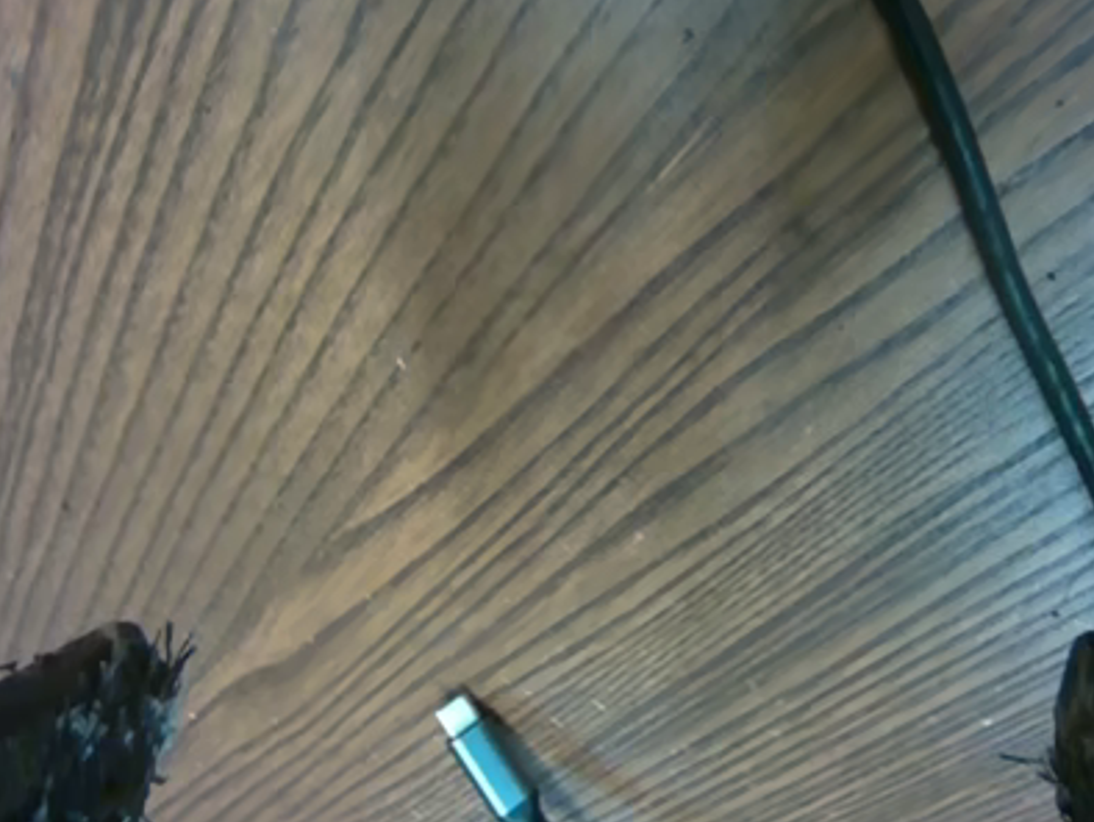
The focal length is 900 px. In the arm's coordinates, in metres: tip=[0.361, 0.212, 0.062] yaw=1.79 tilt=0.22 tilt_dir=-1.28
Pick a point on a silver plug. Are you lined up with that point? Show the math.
Silver plug: pixel (484, 753)
Going straight down, the gripper lands at: (714, 378)
Error right in the image ≈ -0.048 m
Error up in the image ≈ -0.100 m
Image right, in the arm's axes = (cos(yaw), sin(yaw)) = (cos(1.79), sin(1.79)) = (-0.217, 0.976)
Image up, in the arm's axes = (-sin(yaw), cos(yaw)) = (-0.976, -0.217)
Move = error right × image right + error up × image up = -0.048 × (-0.217, 0.976) + (-0.100) × (-0.976, -0.217) = (0.108, -0.025) m
New position = tip + move = (0.361, 0.212) + (0.108, -0.025) = (0.469, 0.187) m
Length of the move = √(0.108² + (-0.025)²) = 0.111 m
Lined up (within 0.02 m)? 0.111 ≥ 0.02, so no
